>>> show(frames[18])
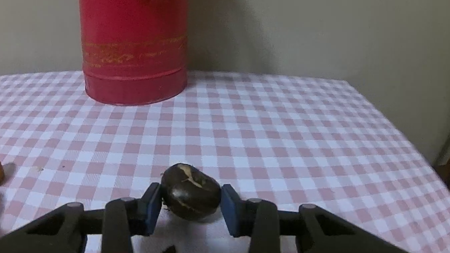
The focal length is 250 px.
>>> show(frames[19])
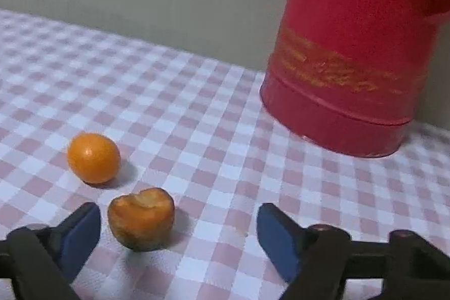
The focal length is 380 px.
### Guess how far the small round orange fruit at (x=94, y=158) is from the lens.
21.8 cm

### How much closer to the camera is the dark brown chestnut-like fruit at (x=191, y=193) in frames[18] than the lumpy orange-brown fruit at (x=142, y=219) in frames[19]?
4.9 cm

